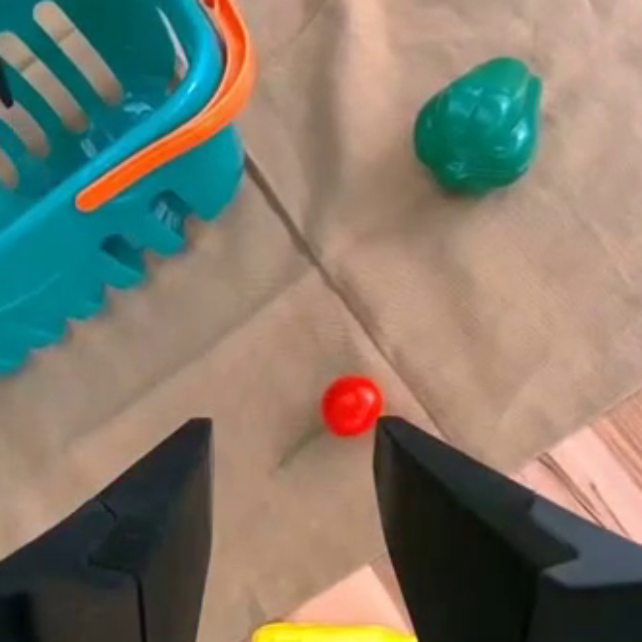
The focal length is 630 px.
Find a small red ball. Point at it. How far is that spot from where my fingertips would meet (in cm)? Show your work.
Where the fingertips would meet: at (299, 443), depth ≈ 10.9 cm
Small red ball: at (350, 407), depth ≈ 25.3 cm
Forward = object depth - fingertip depth = 25.3 - 10.9 = 14.4 cm
Right of the fingertips ≈ 3.4 cm
Down from the fingertips ≈ 1.0 cm
Total distance = √(forward² + right² + down²) = √(14.4² + 3.4² + 1.0²) = 14.8 cm
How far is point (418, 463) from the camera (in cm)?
8.5
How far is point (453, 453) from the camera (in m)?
0.090
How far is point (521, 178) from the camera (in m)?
0.270
